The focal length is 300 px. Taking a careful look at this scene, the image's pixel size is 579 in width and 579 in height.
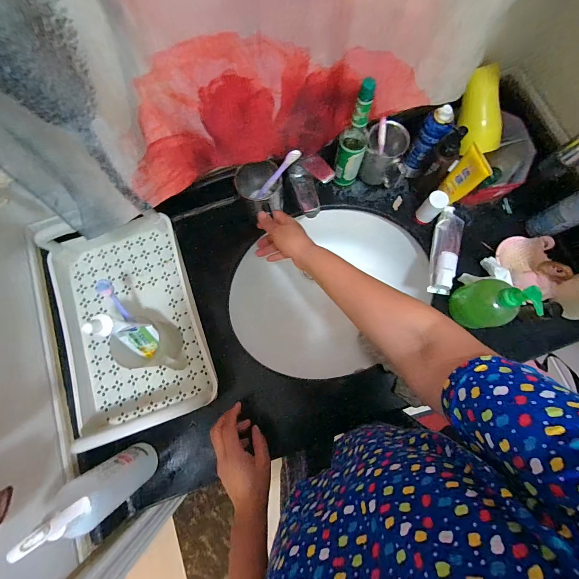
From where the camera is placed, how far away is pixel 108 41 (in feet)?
0.91

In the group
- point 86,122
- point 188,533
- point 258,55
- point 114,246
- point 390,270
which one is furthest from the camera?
point 188,533

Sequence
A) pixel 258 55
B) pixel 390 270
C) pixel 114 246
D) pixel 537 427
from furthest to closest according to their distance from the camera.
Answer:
1. pixel 390 270
2. pixel 114 246
3. pixel 258 55
4. pixel 537 427

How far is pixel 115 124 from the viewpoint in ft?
1.07

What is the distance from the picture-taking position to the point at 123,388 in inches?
20.57

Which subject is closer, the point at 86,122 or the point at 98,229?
the point at 86,122

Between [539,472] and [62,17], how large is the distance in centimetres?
49.8

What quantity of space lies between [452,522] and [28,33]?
490mm

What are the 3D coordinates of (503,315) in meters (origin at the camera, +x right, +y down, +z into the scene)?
(0.355, 0.042, 0.494)

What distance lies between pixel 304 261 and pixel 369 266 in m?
0.35

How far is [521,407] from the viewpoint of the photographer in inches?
8.67

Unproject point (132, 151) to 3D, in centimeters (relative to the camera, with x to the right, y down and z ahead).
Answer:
(-19.2, -17.0, 36.1)

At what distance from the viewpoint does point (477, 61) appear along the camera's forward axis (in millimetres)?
427

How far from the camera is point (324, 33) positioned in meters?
0.34

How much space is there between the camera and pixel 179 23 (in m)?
0.29

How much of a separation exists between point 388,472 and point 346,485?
5.8 centimetres

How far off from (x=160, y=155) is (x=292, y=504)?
18.66 inches

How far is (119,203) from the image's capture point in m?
0.40

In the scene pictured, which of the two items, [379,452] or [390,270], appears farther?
[390,270]

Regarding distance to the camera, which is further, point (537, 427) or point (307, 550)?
point (307, 550)

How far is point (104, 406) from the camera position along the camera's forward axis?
512mm

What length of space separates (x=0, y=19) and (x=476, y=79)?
63.8cm

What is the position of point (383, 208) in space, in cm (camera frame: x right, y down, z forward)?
(20.0, -17.2, 62.6)
